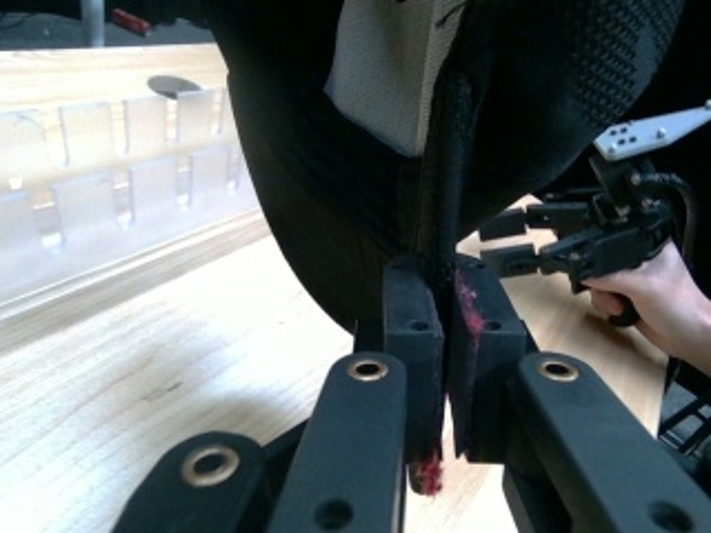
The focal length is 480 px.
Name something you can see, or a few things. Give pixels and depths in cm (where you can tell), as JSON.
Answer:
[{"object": "black bag", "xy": [538, 101], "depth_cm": 8.4}, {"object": "clear plastic slotted rack", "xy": [83, 200]}]

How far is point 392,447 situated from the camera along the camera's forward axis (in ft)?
0.19

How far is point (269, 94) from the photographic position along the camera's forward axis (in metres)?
0.12

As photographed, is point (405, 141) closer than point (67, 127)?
Yes

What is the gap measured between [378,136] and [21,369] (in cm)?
21.9

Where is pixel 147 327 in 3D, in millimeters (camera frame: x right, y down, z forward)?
(-114, 34, 273)

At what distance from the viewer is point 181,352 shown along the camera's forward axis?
0.27m

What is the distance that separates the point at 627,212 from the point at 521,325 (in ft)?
1.01

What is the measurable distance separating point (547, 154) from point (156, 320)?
244 millimetres

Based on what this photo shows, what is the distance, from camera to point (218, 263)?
32.6 cm

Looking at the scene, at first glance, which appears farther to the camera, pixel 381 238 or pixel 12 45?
pixel 12 45

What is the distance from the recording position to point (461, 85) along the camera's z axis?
3.27 inches

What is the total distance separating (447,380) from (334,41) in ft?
0.25

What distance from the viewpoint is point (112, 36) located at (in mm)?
1977

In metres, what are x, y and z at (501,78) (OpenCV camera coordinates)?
(0.026, -0.033, 0.084)

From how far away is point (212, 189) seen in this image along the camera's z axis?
0.32 m

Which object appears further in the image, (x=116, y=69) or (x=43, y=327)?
(x=116, y=69)

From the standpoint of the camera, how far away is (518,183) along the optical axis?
0.328 feet
